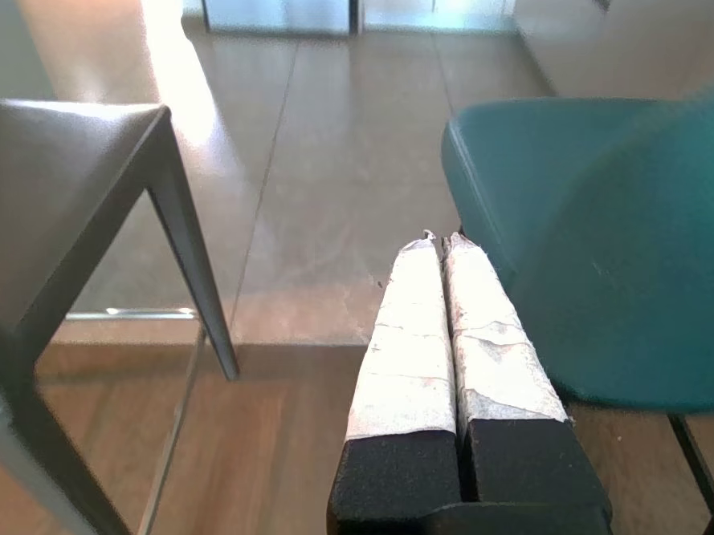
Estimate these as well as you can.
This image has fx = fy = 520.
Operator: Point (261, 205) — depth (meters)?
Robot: 1.40
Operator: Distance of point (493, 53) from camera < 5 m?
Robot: yes
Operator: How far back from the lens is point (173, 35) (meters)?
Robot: 2.14
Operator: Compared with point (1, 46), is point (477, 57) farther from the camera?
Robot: yes
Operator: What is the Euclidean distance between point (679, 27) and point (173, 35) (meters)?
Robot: 1.85
